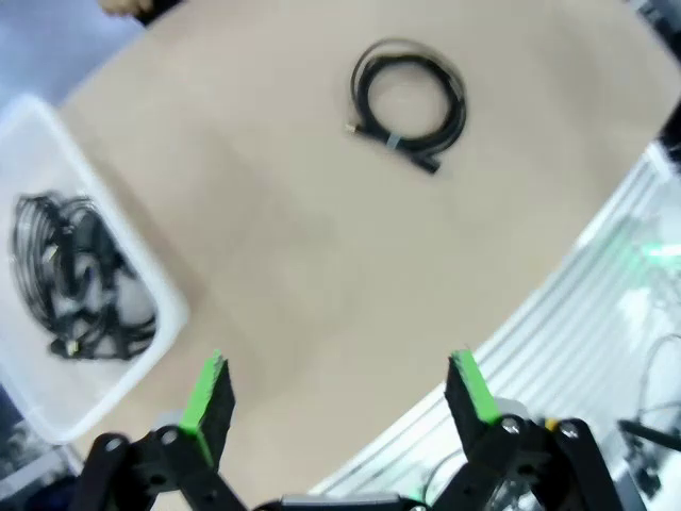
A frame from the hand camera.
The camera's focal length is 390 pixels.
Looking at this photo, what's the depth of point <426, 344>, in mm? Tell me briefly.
From the viewpoint of this photo, point <426, 344> is 413 mm away.
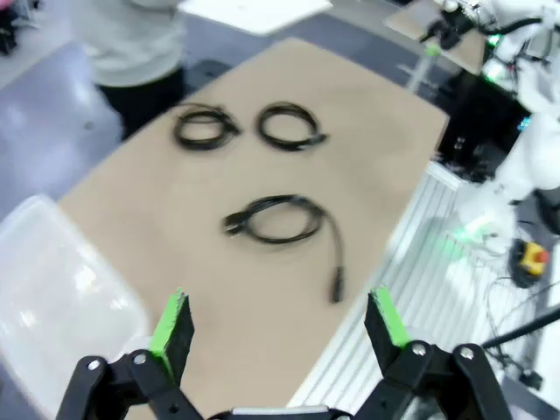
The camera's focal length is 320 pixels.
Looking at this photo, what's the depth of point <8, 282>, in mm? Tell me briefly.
From the viewpoint of this photo, point <8, 282> is 427 mm away.
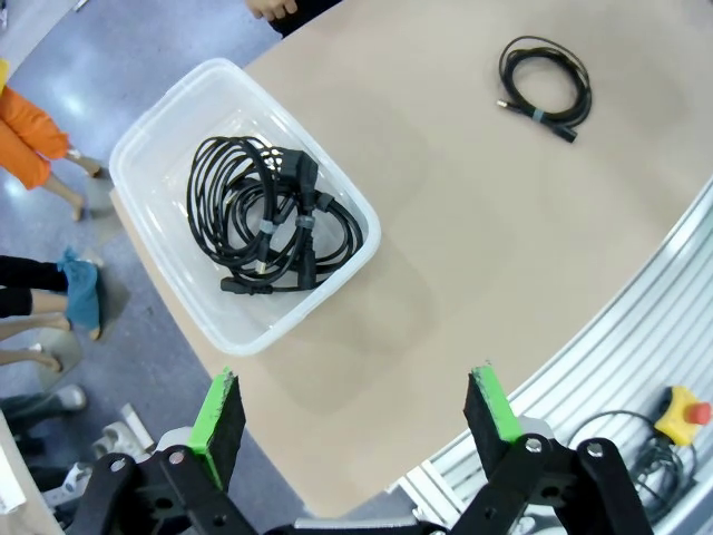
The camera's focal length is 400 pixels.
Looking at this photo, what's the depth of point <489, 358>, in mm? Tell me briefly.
From the viewpoint of this photo, point <489, 358> is 453 mm away.
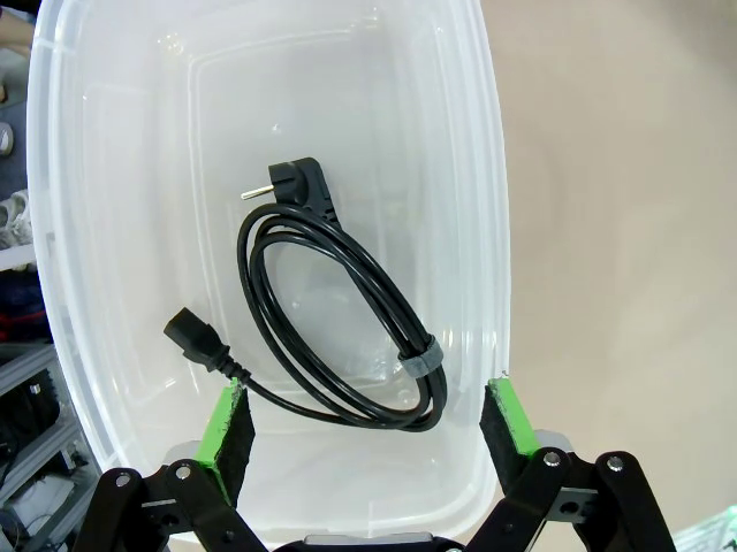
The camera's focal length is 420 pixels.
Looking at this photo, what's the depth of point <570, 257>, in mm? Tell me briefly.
From the viewpoint of this photo, point <570, 257> is 272 mm away.
